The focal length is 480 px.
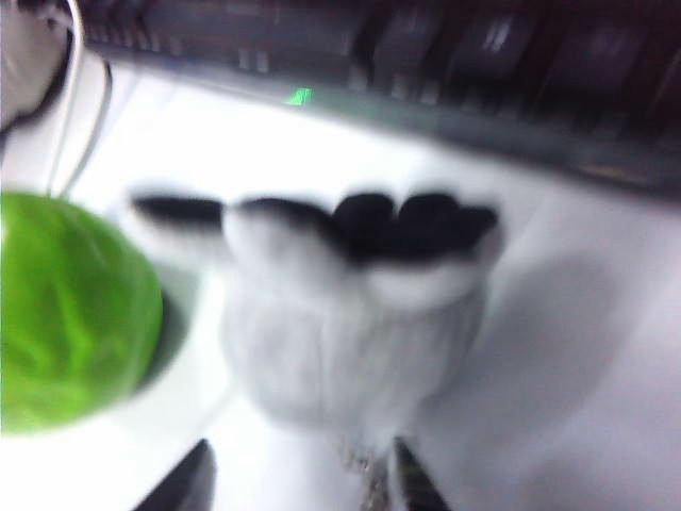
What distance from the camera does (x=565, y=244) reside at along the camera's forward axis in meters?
0.134

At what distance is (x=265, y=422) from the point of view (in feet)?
0.512

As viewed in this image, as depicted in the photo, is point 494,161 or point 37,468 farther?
point 37,468

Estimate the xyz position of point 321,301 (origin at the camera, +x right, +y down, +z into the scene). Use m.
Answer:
(-0.005, 0.009, 0.093)

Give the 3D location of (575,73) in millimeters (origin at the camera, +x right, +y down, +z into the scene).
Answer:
(50, -40, 107)

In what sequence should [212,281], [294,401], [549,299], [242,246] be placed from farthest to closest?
[212,281], [549,299], [294,401], [242,246]

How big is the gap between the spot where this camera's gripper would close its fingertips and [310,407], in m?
0.009

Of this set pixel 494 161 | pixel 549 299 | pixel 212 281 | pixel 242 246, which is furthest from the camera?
pixel 212 281

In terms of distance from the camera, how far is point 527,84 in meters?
0.114

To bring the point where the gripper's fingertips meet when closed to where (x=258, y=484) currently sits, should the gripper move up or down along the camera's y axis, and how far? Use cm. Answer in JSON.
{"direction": "down", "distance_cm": 3.4}

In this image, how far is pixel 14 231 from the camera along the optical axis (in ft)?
0.442

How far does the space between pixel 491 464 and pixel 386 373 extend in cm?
4.5

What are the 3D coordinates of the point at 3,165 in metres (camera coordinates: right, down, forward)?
(-0.199, -0.051, 0.282)

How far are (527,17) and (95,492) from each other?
0.206 metres

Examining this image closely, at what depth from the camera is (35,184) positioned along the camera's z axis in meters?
0.263

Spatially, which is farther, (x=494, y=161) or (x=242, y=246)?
(x=494, y=161)

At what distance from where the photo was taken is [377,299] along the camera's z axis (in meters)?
0.094

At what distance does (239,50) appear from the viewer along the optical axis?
177 millimetres

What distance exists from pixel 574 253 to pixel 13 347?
152 mm

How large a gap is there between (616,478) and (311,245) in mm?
92

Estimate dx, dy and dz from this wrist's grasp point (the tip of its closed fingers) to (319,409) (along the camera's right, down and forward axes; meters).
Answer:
(0.003, -0.004, 0.008)

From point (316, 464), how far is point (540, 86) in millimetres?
119

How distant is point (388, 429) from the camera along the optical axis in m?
0.138

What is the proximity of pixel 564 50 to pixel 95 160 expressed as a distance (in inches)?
8.76

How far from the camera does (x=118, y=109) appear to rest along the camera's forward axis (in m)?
0.251

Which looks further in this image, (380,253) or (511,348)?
(511,348)

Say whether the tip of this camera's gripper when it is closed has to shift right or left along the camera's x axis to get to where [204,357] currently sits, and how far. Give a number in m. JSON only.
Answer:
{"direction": "left", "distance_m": 0.042}
